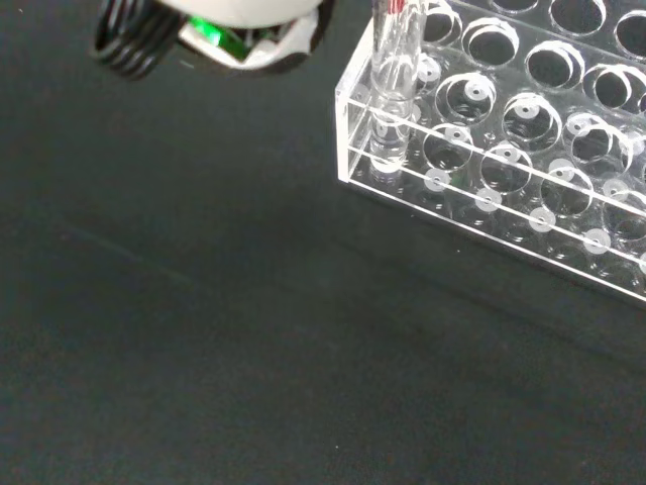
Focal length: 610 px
The z-distance from the camera to the surface at x=414, y=270 is 27.0 cm.
A straight line from the surface at x=375, y=85 to the surface at x=432, y=105 would be 3.0 cm long.
From the viewpoint of this photo, the surface at x=324, y=206 is 28.1 cm away.
The surface at x=375, y=85 is at a depth of 22.3 cm.
The actual distance between the surface at x=187, y=470 and the surface at x=143, y=394 is close to 3.6 cm.
